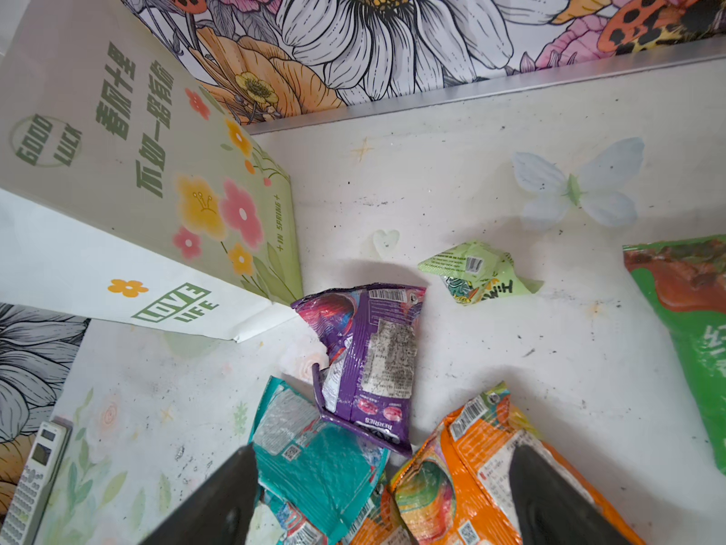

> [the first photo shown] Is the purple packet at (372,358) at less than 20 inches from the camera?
Yes
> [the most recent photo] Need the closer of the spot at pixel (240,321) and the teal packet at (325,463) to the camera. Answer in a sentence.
Of the spot at pixel (240,321) and the teal packet at (325,463), the shallower in depth is the teal packet at (325,463).
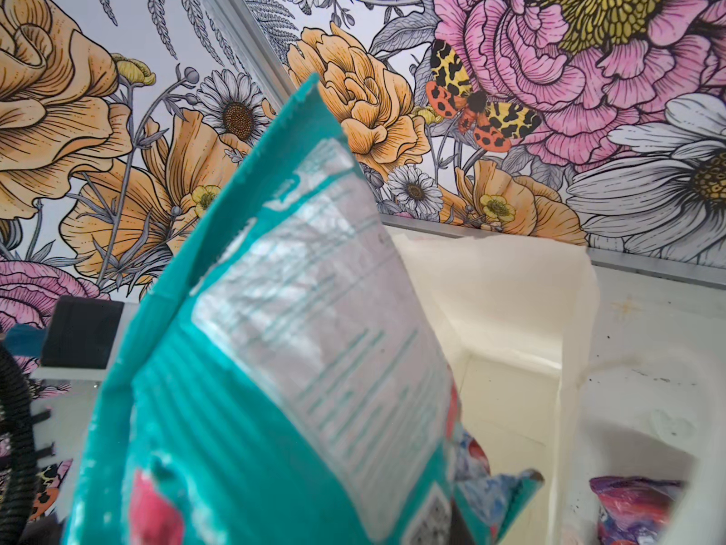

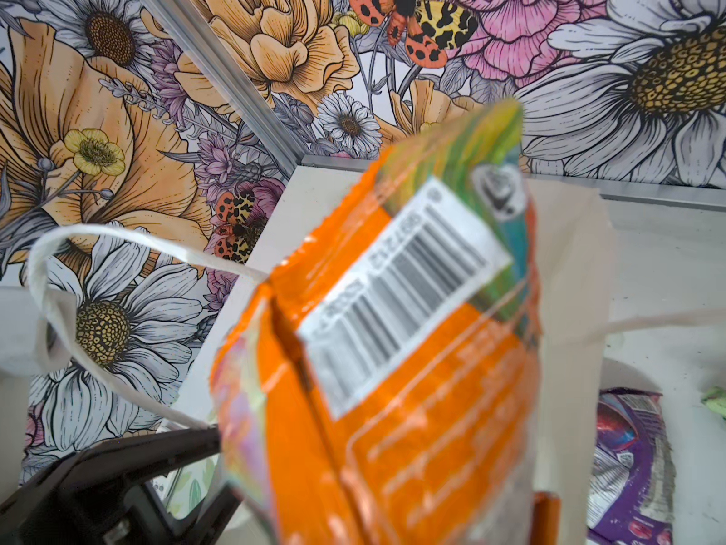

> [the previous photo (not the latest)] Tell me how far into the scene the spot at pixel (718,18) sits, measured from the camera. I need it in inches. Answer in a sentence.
The distance from the camera to the spot at pixel (718,18) is 8.8 inches.
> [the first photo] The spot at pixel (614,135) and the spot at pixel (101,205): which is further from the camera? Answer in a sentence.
Measured from the camera, the farther of the spot at pixel (614,135) and the spot at pixel (101,205) is the spot at pixel (614,135).
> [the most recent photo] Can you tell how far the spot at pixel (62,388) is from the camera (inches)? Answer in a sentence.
The spot at pixel (62,388) has a depth from the camera of 19.0 inches.
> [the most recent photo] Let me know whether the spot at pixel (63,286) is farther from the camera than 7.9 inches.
Yes
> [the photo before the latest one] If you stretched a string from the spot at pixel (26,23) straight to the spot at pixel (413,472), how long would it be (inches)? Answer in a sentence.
The spot at pixel (413,472) lies at a distance from the spot at pixel (26,23) of about 23.2 inches.
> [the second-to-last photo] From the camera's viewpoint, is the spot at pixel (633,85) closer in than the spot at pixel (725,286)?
Yes
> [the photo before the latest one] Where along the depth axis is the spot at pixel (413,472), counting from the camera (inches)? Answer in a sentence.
The spot at pixel (413,472) appears at a camera distance of 2.9 inches.
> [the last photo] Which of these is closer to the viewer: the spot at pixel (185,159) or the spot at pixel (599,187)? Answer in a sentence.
Comparing the spot at pixel (185,159) and the spot at pixel (599,187), the smaller distance from the camera belongs to the spot at pixel (599,187).
